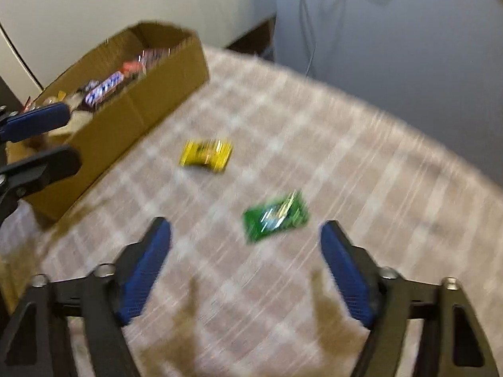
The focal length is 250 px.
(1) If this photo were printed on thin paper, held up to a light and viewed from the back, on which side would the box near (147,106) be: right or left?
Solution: right
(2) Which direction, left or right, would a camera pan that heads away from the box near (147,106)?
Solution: right
